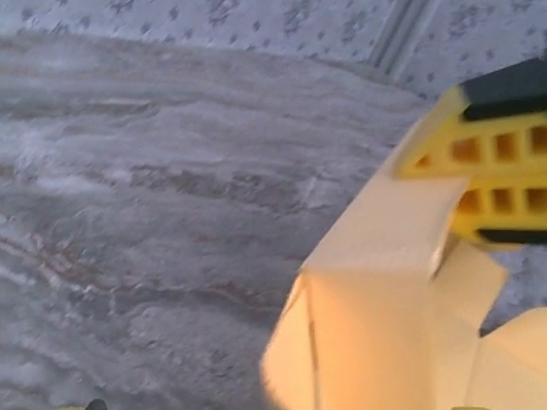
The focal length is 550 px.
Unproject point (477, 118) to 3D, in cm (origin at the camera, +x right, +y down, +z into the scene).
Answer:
(6.6, -2.8, 17.7)

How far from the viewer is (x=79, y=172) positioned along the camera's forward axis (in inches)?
12.00

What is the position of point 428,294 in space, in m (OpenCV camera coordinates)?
(0.040, 0.023, 0.141)

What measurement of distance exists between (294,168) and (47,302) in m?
0.229

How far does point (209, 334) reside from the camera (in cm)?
24.5

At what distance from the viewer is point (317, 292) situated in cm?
15.6

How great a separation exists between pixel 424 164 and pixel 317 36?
0.557m

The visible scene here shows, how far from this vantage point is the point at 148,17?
21.16 inches

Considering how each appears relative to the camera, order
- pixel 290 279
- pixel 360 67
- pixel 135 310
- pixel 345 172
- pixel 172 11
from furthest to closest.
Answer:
pixel 360 67 > pixel 172 11 > pixel 345 172 > pixel 290 279 > pixel 135 310

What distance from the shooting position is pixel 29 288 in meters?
0.226

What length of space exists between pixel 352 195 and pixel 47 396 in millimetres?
275

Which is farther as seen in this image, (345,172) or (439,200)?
(345,172)

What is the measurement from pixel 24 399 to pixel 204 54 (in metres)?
0.411

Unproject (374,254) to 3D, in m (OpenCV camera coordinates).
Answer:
(0.028, 0.014, 0.153)

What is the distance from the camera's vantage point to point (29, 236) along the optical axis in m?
0.251

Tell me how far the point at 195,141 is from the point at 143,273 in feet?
0.489

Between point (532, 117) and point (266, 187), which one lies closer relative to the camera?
point (532, 117)

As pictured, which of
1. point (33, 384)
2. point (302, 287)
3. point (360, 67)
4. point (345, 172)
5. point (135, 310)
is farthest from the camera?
point (360, 67)

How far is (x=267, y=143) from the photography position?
16.92 inches

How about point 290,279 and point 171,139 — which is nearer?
point 290,279

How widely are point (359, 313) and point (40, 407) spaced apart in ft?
0.389

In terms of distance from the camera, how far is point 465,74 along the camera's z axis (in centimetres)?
74.7

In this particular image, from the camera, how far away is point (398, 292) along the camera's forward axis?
0.473 feet
